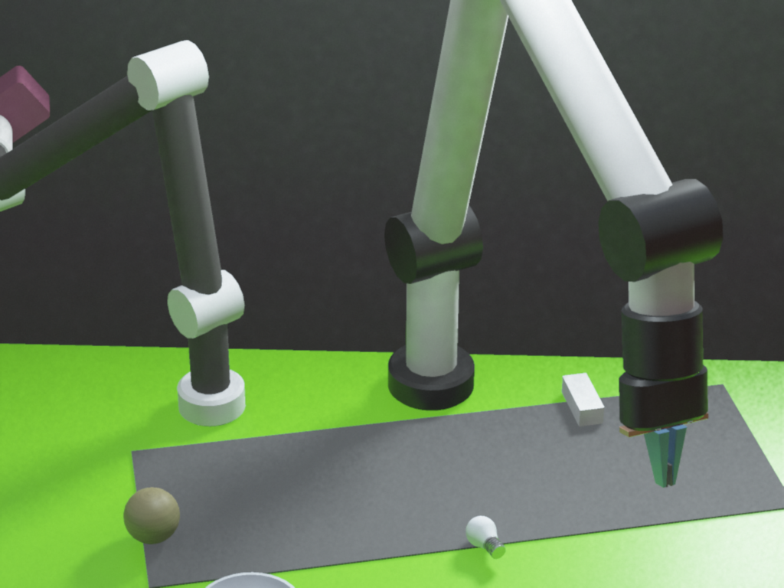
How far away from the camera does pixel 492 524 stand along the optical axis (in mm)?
1900

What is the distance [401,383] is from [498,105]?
0.423m

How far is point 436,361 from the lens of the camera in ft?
6.874

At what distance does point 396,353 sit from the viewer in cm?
214.4

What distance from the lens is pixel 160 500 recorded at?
1.886 metres

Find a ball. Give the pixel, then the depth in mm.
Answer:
(151, 515), 1878 mm

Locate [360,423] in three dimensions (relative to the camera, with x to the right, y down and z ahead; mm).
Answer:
(-35, 143, 2089)

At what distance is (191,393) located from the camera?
6.815ft

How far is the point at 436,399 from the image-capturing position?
6.880 feet

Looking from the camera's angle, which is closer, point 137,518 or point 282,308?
point 137,518

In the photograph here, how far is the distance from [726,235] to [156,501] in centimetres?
89.7

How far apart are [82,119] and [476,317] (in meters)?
0.717

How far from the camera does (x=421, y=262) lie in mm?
2001

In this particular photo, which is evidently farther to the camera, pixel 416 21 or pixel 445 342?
pixel 416 21

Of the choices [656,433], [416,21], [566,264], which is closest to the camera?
[656,433]

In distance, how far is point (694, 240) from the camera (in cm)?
163.8

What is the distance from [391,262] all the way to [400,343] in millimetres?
482

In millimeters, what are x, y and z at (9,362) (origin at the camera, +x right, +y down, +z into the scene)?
(-442, 79, 2188)
